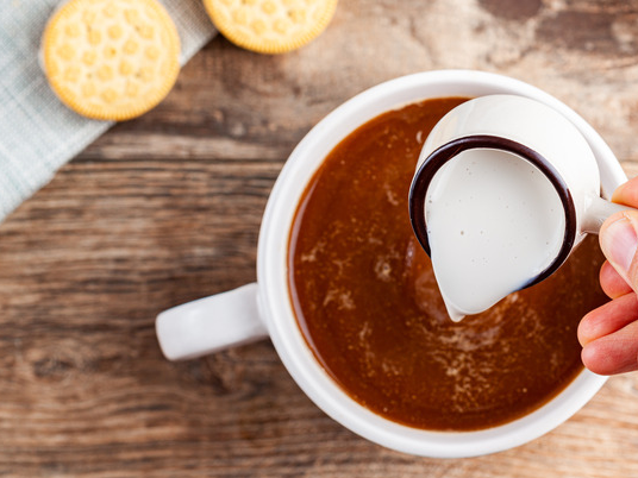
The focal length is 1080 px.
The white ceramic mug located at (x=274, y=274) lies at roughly 32.8 cm from the camera.
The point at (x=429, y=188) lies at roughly 30.3 cm from the camera.
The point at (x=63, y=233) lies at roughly 38.7 cm from the camera.
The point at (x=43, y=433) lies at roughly 39.0 cm from the camera.
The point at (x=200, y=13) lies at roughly 38.6 cm from the camera.
